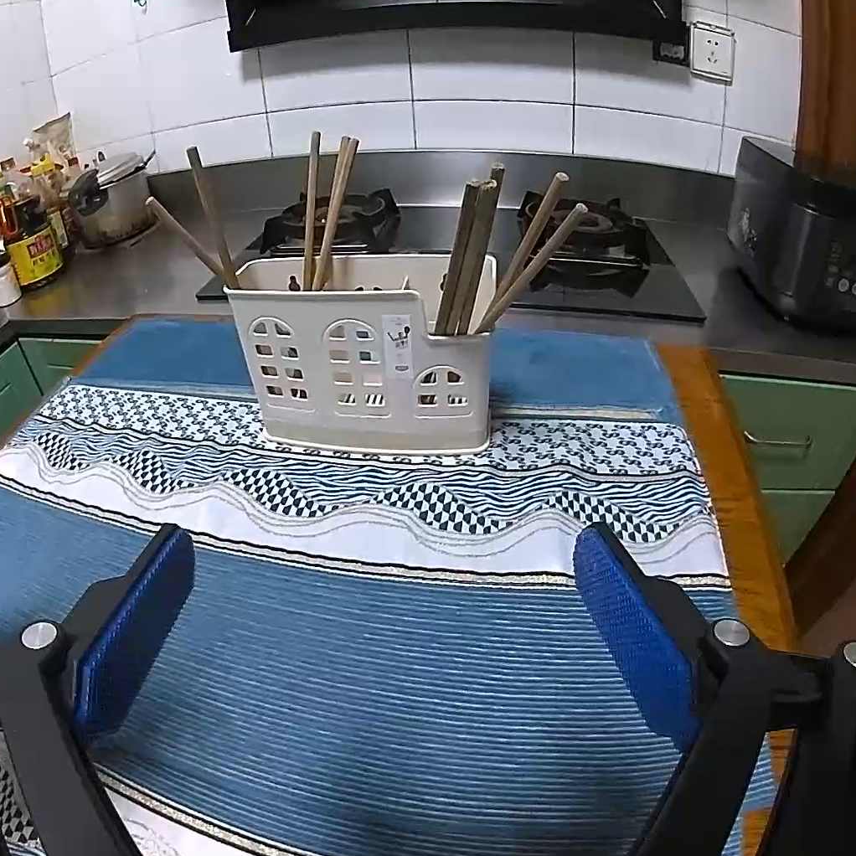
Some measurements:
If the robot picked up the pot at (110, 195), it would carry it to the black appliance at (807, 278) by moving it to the right in the frame.
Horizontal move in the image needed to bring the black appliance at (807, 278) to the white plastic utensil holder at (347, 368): left.
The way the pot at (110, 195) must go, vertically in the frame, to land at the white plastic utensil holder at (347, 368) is down.
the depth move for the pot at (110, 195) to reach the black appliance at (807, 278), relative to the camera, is closer
